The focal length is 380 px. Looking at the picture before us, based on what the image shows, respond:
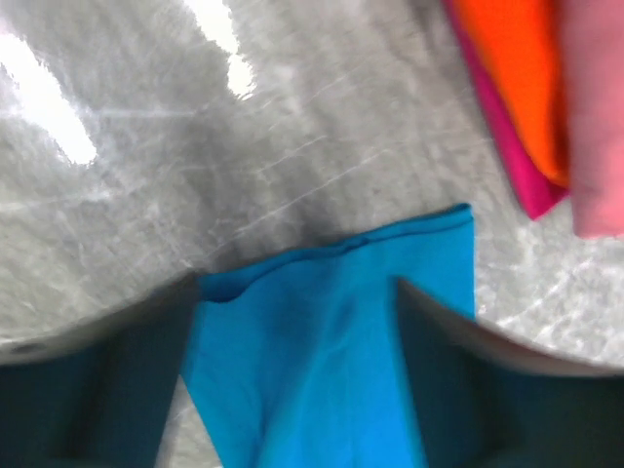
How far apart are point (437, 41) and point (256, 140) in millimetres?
101

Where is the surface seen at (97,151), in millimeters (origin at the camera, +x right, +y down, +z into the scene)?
(-92, -37, 164)

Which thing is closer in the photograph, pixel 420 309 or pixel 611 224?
pixel 420 309

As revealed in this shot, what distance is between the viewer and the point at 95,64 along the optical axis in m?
0.151

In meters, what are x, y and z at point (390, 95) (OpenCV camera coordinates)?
(0.040, -0.070, 0.189)

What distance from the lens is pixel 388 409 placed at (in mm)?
276

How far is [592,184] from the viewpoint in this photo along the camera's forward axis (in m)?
0.172

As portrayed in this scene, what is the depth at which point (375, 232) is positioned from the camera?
21.7 centimetres

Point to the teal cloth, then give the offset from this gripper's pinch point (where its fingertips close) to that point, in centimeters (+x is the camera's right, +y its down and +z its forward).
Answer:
(331, 371), offset (2.0, 7.0, 9.6)

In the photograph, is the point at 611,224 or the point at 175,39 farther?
the point at 611,224

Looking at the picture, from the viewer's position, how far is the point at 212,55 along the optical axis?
0.161 m

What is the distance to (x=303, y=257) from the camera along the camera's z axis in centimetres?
21.0

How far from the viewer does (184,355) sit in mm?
126

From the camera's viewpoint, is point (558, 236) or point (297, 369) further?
point (558, 236)

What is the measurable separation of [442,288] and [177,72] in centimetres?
19.3

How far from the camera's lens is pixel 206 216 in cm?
18.8

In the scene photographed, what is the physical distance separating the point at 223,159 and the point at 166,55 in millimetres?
49

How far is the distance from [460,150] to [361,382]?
0.161m
